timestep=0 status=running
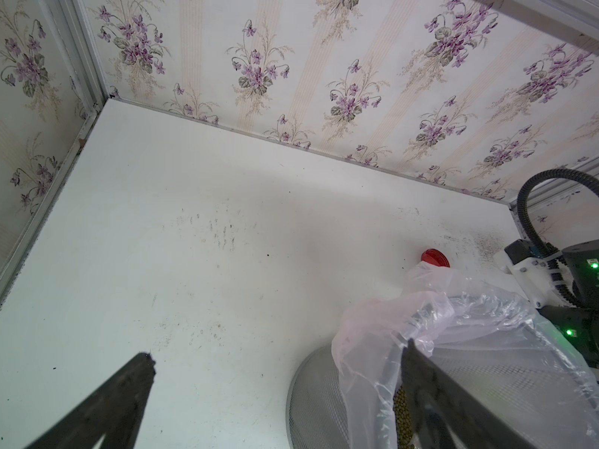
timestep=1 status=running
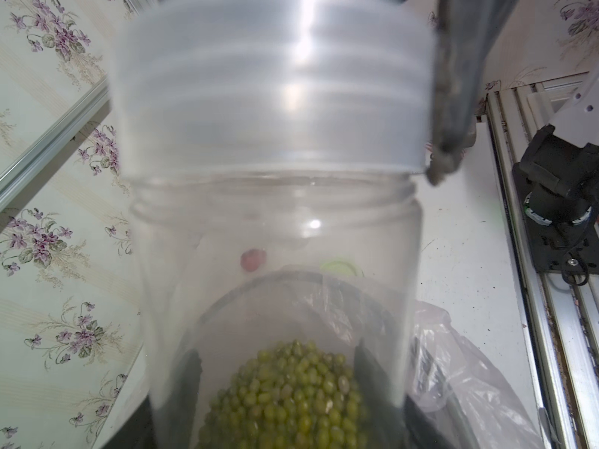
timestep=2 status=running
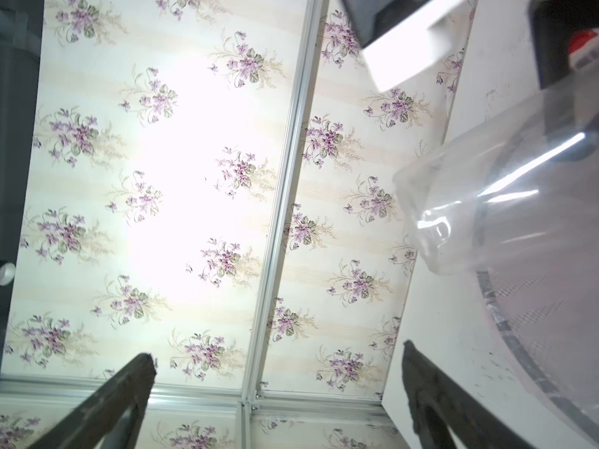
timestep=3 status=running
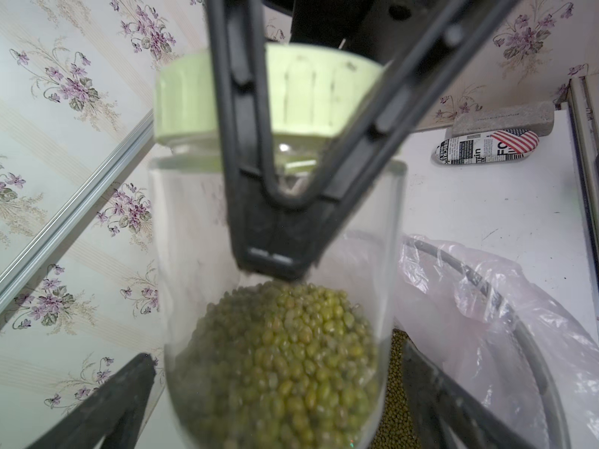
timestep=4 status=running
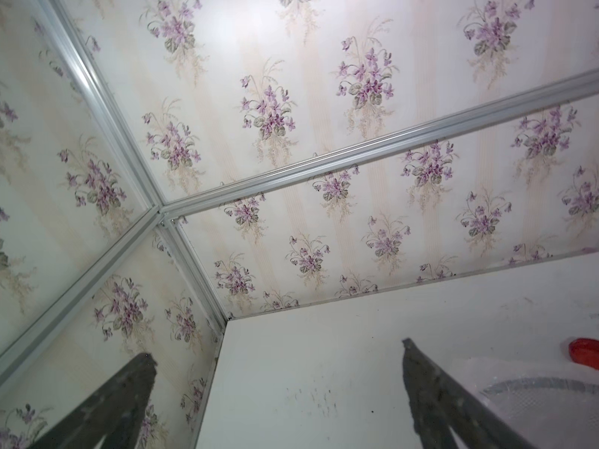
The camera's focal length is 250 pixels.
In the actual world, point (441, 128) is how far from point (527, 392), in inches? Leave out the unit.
17.1
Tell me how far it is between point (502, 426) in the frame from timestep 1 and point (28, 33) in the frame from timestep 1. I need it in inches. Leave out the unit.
31.7
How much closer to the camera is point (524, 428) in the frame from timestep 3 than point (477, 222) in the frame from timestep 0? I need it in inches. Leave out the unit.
23.1
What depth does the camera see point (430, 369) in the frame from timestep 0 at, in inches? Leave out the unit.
3.3
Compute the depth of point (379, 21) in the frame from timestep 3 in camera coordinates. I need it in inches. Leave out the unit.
3.7
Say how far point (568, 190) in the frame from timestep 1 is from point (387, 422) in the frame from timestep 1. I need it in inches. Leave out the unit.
16.2
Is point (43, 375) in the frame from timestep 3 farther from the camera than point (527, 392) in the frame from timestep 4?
yes
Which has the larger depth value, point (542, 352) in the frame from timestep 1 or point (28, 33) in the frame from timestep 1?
point (28, 33) in the frame from timestep 1
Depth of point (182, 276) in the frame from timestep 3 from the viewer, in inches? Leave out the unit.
2.7
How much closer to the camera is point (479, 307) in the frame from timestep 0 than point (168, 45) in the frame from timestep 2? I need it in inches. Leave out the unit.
11.7
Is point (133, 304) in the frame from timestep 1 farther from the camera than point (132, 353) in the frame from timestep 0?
yes
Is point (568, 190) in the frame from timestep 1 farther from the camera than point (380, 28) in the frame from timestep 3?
yes
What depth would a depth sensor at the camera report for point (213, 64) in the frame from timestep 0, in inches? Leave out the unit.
18.5
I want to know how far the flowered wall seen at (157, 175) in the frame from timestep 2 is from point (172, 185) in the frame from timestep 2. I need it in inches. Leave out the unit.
1.5
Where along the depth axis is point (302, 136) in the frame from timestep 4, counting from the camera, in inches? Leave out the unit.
22.3
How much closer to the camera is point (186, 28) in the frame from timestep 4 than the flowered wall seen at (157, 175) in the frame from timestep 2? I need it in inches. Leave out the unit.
4.0
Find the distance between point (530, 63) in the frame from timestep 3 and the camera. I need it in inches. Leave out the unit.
23.0
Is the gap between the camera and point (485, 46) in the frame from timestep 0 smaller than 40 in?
yes
